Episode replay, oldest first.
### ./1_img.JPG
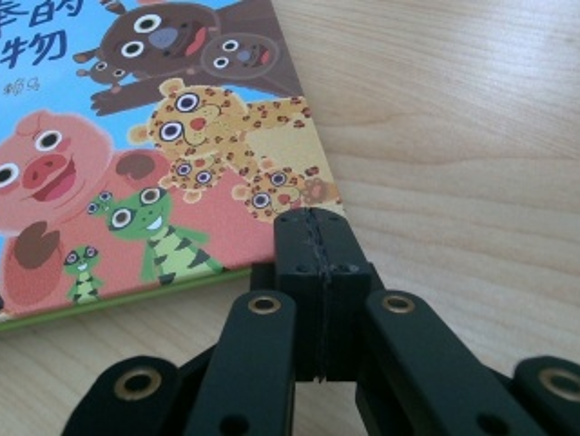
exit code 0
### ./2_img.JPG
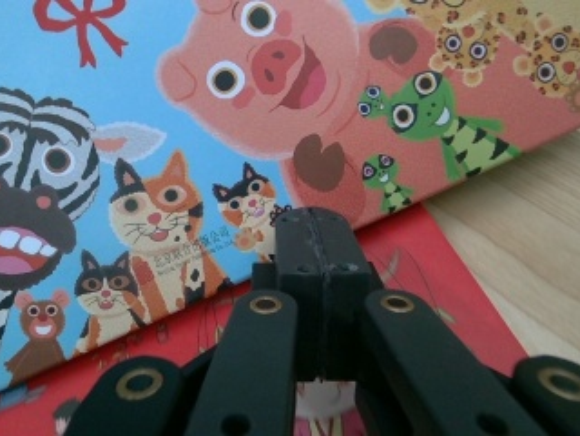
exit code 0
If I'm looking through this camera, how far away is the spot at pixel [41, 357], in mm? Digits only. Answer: 102
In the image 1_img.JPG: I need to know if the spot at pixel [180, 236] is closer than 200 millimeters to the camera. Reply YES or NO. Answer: YES.
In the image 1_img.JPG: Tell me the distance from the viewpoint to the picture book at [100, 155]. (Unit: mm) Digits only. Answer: 129
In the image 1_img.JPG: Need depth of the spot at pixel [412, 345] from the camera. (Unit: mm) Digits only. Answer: 60
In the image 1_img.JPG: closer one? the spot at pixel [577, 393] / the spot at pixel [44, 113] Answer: spot at pixel [577, 393]
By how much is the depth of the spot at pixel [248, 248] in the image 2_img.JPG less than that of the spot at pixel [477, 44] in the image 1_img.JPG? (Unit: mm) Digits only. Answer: 65
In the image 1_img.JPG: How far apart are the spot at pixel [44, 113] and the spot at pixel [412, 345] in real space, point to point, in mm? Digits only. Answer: 151
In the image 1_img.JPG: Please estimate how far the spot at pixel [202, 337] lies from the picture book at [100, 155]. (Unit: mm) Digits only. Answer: 69
